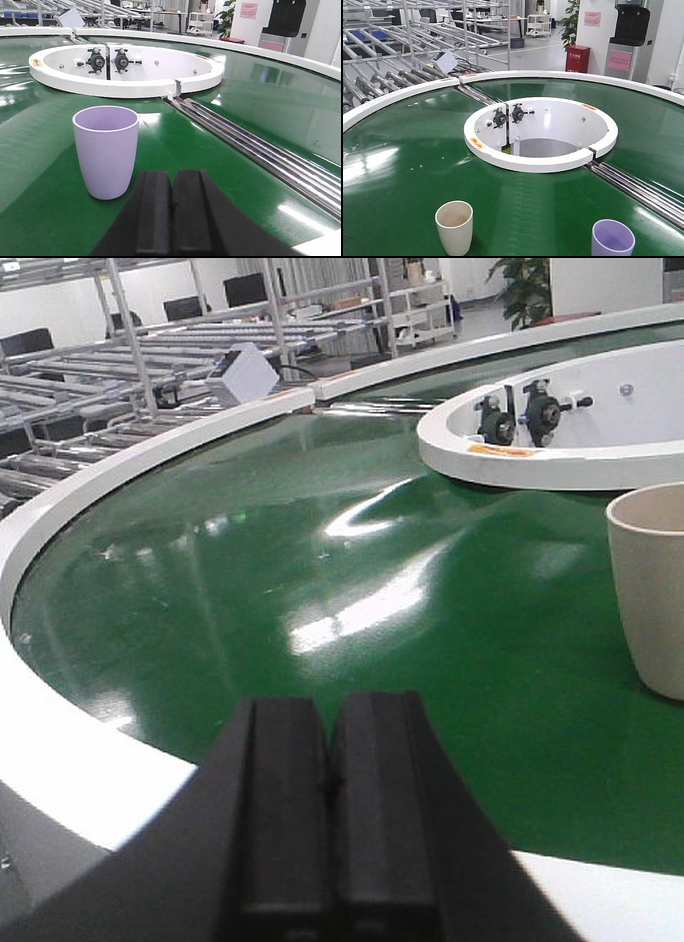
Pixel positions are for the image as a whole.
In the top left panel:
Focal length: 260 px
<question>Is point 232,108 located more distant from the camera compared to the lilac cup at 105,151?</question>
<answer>Yes.</answer>
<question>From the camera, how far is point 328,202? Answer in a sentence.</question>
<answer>It's 0.360 m away.</answer>
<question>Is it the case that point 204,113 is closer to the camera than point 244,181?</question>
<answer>No.</answer>
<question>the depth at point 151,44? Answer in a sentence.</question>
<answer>I'd say 1.453 m.</answer>
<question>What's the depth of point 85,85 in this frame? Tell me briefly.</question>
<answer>0.638 m.</answer>
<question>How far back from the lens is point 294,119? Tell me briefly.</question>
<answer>0.635 m.</answer>
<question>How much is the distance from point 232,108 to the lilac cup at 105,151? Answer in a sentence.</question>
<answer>I'd say 0.442 m.</answer>
